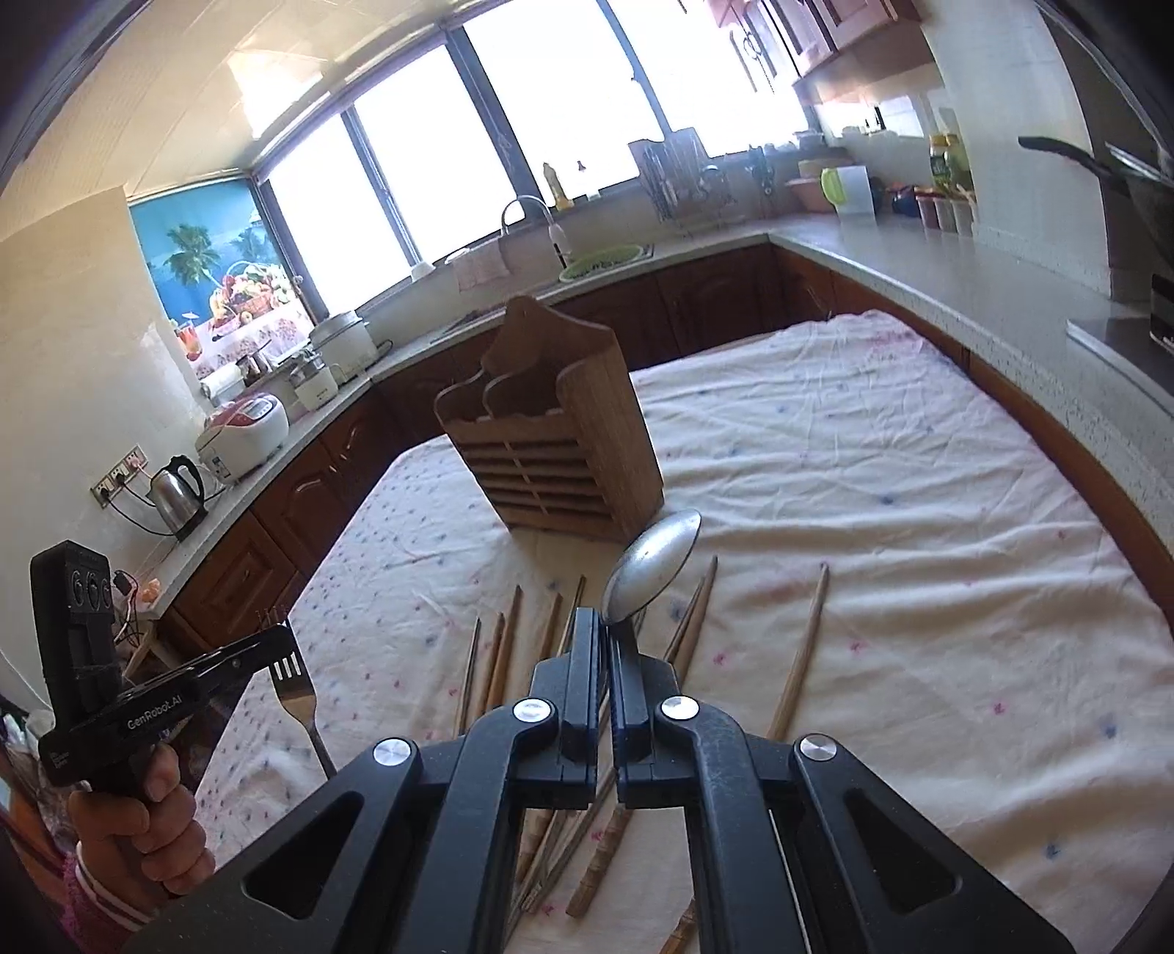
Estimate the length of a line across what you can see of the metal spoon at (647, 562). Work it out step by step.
Real span ≈ 1.4 cm
Opposite edges: (629, 546), (669, 583)
Span in the image = √((669 − 629)² + (583 − 546)²) = 54 px
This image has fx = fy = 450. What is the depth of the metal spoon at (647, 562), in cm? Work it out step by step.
Depth = focal length × real span ÷ span in the image = 450 × 1.4 ÷ 54 = 11.7 cm
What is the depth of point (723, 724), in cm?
7.3
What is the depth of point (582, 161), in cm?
148.1
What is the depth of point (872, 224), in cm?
78.8
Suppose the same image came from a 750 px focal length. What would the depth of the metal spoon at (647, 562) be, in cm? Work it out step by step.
Depth = focal length × real span ÷ span in the image = 750 × 1.4 ÷ 54 = 19.4 cm
